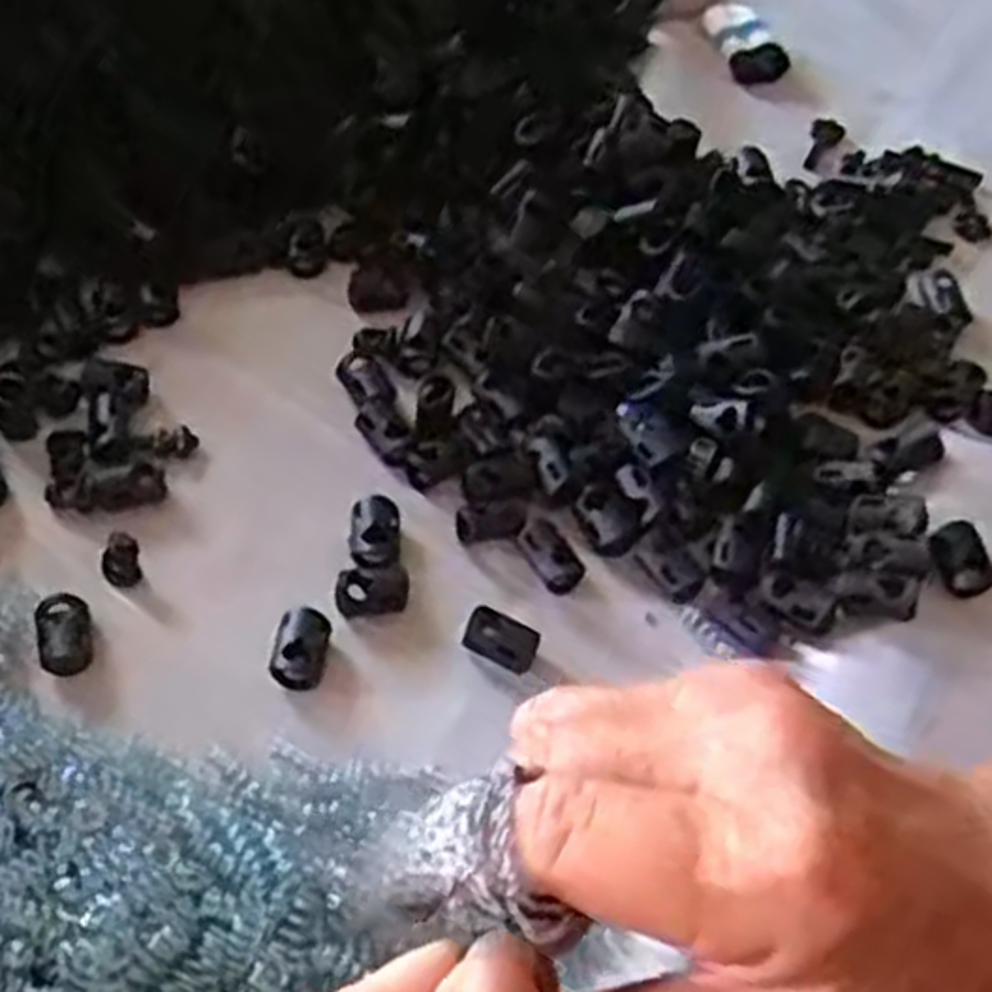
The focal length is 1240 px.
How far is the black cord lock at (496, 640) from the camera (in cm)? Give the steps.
Edges: (467, 621), (536, 657)
True size ~ 2.1 cm
Apparent size = sqrt((536 - 467)**2 + (657 - 621)**2) = 78 px
Depth = focal length * true size / apparent size = 1240 * 2.1 / 78 = 33.4 cm
